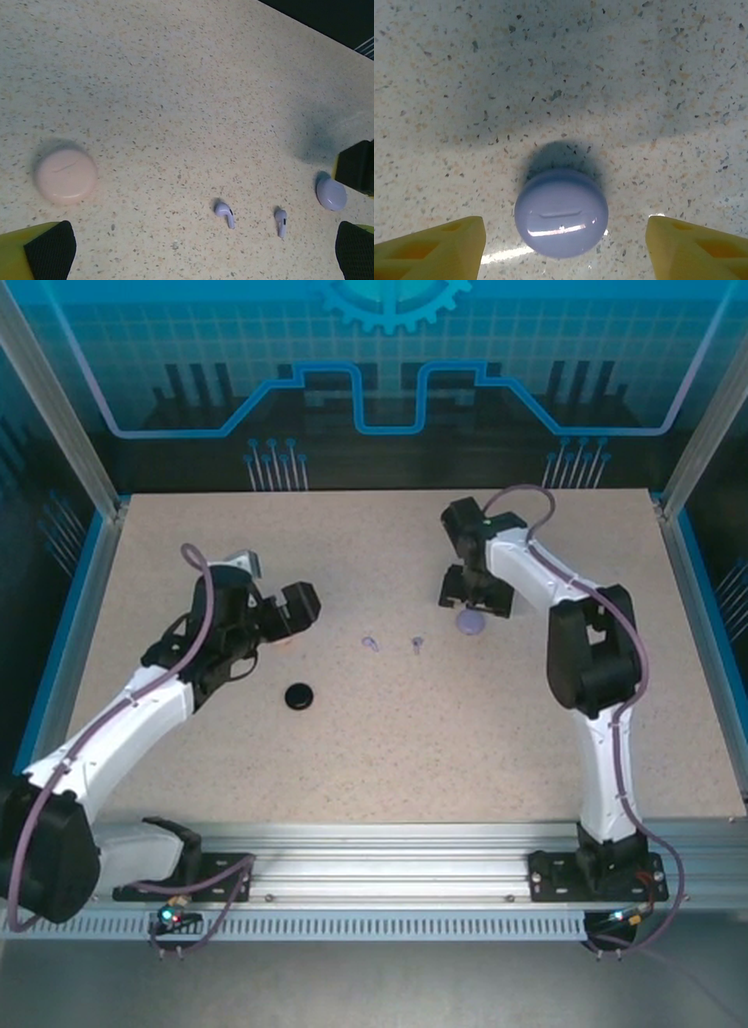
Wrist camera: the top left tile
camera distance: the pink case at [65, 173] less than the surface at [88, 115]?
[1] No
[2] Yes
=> 2
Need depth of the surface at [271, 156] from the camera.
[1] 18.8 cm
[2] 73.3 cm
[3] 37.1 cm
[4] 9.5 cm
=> 3
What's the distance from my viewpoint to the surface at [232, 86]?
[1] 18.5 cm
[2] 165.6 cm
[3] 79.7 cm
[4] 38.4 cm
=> 4
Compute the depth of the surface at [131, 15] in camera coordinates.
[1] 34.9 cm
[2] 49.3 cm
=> 1
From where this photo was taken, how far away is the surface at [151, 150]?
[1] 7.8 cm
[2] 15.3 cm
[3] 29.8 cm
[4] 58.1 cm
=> 3
